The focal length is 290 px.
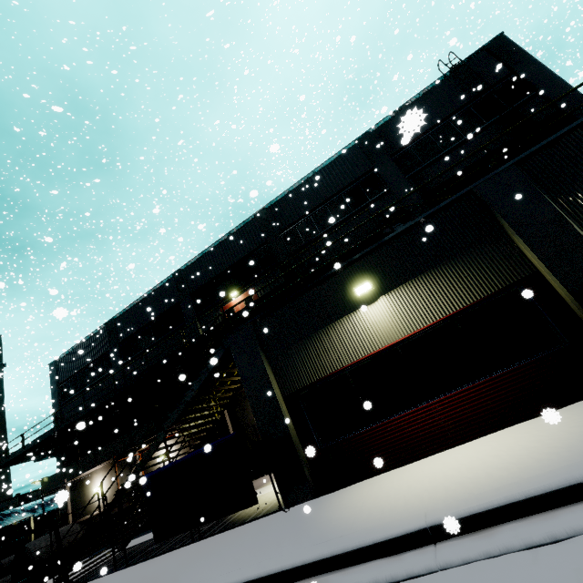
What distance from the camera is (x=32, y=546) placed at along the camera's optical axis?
14.9 metres

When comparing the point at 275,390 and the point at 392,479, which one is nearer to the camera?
the point at 392,479

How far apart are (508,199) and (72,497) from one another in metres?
32.2

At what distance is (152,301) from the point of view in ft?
75.5

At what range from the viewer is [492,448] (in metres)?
5.07

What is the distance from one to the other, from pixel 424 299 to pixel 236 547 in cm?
695

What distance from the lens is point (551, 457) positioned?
12.6ft

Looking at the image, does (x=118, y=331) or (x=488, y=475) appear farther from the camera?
(x=118, y=331)

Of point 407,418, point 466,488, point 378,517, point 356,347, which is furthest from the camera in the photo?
point 356,347

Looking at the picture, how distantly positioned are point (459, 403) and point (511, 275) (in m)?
3.14

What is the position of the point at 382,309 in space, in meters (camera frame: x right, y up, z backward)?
(2.40, -0.47, -7.72)

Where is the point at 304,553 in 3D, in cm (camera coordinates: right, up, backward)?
(19, -384, -427)

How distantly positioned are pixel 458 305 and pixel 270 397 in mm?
5501

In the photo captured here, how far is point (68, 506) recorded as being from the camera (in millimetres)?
22094

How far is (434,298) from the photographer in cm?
724

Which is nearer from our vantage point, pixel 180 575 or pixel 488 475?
pixel 488 475

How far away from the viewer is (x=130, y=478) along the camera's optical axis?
25.8 ft

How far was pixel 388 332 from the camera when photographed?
7535 millimetres

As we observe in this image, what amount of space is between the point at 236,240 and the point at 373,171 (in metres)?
10.0

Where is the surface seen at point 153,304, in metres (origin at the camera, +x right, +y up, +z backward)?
(-10.84, -1.04, -22.89)

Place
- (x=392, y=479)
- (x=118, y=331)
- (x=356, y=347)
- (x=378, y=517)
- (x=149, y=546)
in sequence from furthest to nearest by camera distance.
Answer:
1. (x=118, y=331)
2. (x=149, y=546)
3. (x=356, y=347)
4. (x=392, y=479)
5. (x=378, y=517)

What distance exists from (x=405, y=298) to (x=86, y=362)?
2755 centimetres

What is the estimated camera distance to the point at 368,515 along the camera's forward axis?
4.68 metres
